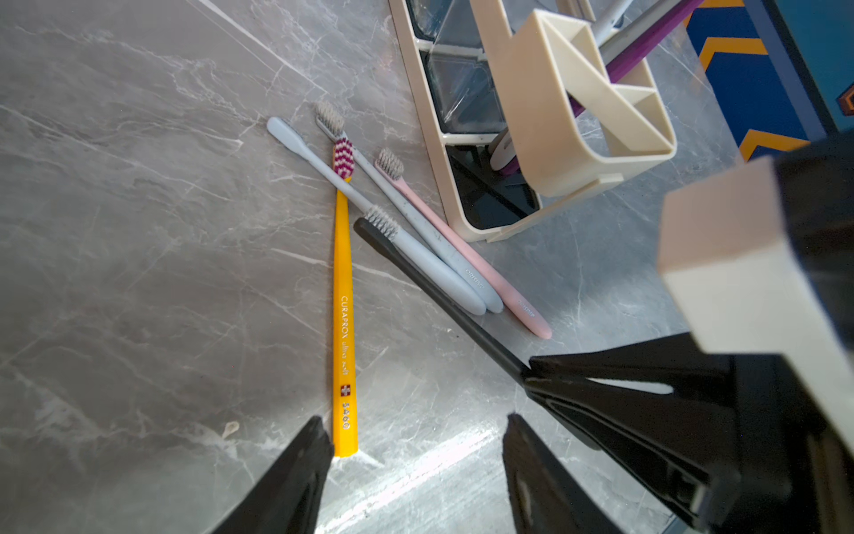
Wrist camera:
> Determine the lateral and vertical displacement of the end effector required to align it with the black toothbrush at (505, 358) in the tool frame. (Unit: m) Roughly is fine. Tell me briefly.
It's 0.05 m to the right and 0.03 m down.
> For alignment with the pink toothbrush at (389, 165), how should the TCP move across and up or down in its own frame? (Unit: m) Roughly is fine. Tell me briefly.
Go 0.02 m to the left and 0.05 m up.
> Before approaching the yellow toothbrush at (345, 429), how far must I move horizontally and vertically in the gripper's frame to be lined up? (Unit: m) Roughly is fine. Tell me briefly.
It's 0.04 m to the left and 0.06 m down.
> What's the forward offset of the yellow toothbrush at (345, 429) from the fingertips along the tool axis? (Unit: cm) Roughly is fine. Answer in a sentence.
Only counting the approach direction, the yellow toothbrush at (345, 429) is forward of the fingertip plane by 5 cm.
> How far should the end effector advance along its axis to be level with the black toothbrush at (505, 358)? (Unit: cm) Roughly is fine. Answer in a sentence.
The forward distance from the fingertips along the gripper's pointing direction to the black toothbrush at (505, 358) is 6 cm.
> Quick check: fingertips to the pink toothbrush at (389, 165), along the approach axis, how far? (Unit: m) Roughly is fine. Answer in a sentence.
Projected onto the approach axis, the distance from the fingertips to the pink toothbrush at (389, 165) comes to 0.15 m.
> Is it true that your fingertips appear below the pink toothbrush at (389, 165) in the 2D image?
Yes.
